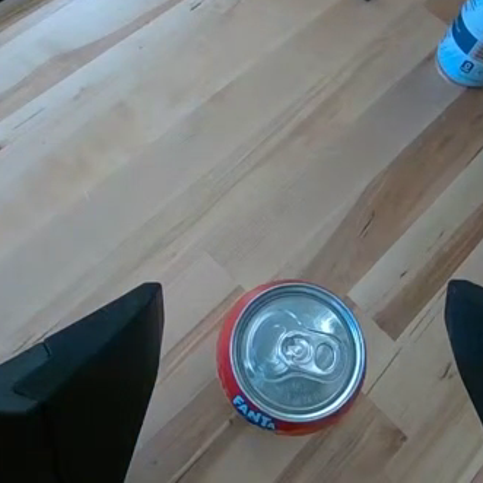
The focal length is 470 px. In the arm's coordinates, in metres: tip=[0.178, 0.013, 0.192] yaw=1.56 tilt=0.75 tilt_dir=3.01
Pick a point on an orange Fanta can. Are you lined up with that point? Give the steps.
Orange Fanta can: at (289, 355)
Going straight down, the gripper lands at: (267, 354)
Gap right in the image ≈ 0.009 m
Gap up in the image ≈ 0.000 m
Image right, in the arm's axes = (cos(yaw), sin(yaw)) = (cos(1.56), sin(1.56)) = (0.011, 1.000)
Image up, in the arm's axes = (-sin(yaw), cos(yaw)) = (-1.000, 0.011)
Move = gap right * image right + gap up * image up = 0.009 * (0.011, 1.000) + 0.000 * (-1.000, 0.011) = (0.000, 0.009) m
Target = tip + move = (0.178, 0.013) + (0.000, 0.009) = (0.178, 0.022) m
Length of the move = sqrt(0.000^2 + 0.009^2) = 0.009 m
Lined up (within 0.02 m)? 0.009 < 0.02, so yes
